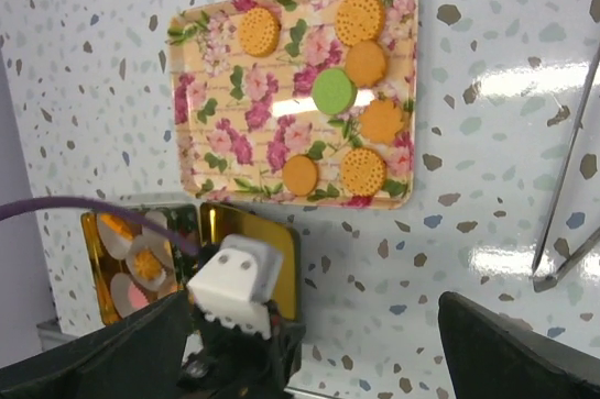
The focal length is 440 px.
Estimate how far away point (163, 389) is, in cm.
12.3
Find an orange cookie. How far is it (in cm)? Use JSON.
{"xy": [363, 169], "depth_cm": 42.7}
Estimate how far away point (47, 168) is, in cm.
69.4
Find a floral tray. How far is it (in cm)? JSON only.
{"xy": [246, 114], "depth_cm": 48.9}
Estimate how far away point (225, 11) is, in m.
0.471
